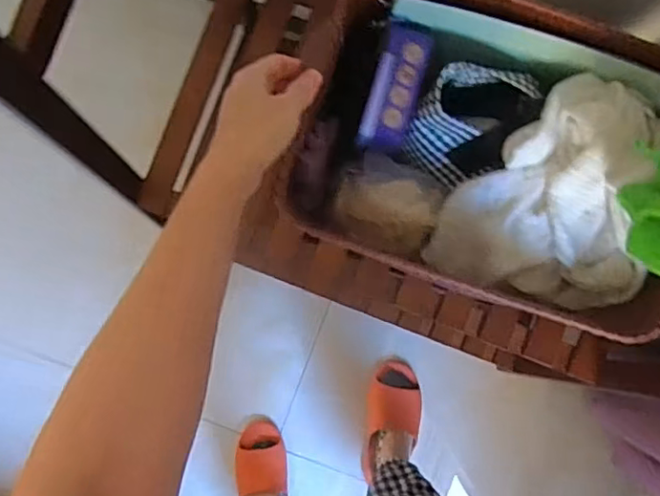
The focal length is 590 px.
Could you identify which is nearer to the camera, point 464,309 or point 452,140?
point 452,140

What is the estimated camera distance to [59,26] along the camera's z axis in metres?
0.470

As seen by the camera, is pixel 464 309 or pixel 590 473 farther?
pixel 590 473

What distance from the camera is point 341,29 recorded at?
54.3 cm

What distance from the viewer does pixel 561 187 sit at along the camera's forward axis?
0.577 metres

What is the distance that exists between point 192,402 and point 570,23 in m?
0.465

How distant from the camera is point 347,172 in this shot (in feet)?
2.142

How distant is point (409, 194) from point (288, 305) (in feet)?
1.907

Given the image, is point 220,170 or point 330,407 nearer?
point 220,170

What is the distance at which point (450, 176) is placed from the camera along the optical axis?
0.662m

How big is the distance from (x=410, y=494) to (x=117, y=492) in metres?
0.721

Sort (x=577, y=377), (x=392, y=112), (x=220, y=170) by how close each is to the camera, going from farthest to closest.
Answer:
(x=577, y=377), (x=392, y=112), (x=220, y=170)

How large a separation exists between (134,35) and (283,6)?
0.481m

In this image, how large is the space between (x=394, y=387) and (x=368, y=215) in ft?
1.875

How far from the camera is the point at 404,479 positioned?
3.157 ft

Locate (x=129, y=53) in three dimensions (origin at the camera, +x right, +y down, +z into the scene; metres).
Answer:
(-0.397, -0.386, 1.164)

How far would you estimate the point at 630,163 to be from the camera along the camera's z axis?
56.7 cm

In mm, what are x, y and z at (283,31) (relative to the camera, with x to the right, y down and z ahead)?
(-64, -297, 808)

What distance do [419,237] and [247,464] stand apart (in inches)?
27.16

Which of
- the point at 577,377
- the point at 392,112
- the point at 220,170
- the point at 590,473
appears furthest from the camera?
the point at 590,473

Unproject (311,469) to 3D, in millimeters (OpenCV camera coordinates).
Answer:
(-36, 434, 1168)

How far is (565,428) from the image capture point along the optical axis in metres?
1.138

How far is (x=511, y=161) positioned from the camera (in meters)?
0.587
